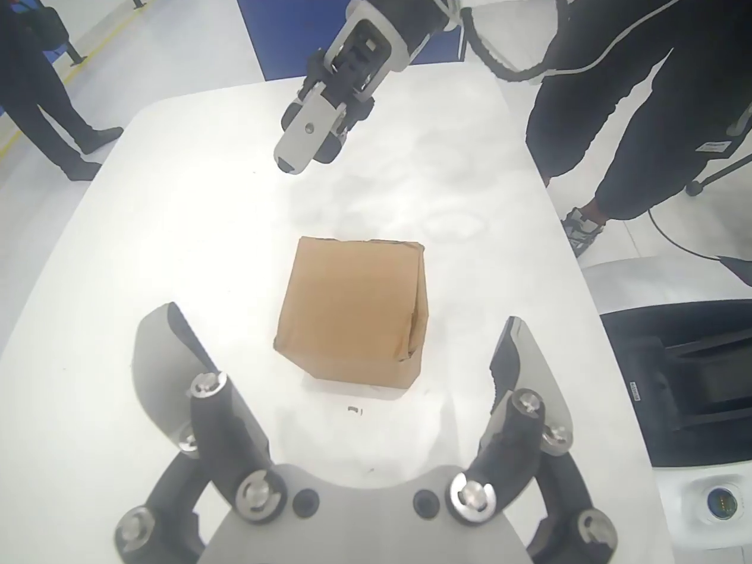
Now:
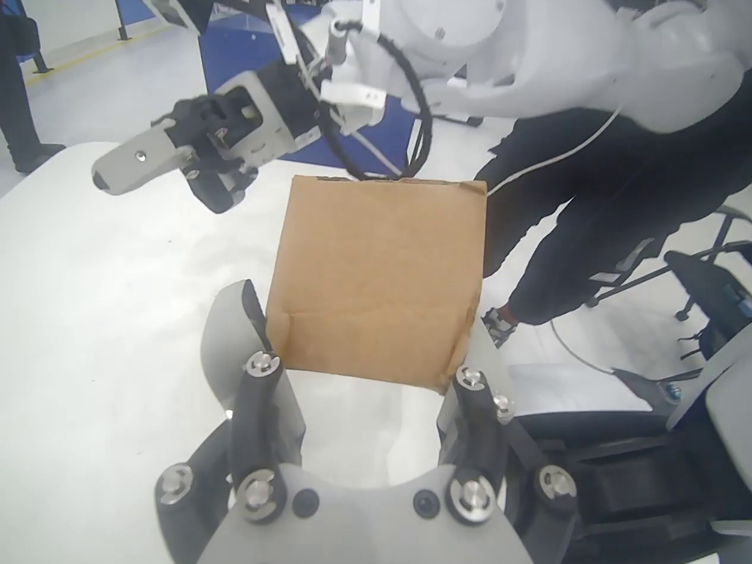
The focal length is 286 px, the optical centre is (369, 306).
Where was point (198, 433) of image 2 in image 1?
hidden
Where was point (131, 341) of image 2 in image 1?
[244, 261]
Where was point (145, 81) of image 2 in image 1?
[170, 44]
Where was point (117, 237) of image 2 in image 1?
[206, 180]
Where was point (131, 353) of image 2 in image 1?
[247, 270]
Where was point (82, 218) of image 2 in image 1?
[172, 171]
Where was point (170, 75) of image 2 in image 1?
[191, 30]
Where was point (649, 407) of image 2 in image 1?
out of view
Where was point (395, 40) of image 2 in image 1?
out of view
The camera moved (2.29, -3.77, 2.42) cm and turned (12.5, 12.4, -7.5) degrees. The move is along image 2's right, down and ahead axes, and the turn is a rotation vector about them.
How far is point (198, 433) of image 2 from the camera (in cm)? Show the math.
Same point in image 1: hidden, so can't triangulate
Estimated depth ~ 20.9 cm
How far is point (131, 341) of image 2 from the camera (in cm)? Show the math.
Same point in image 1: (244, 261)
Lens distortion: too large to triangulate
Estimated depth ~ 24.4 cm
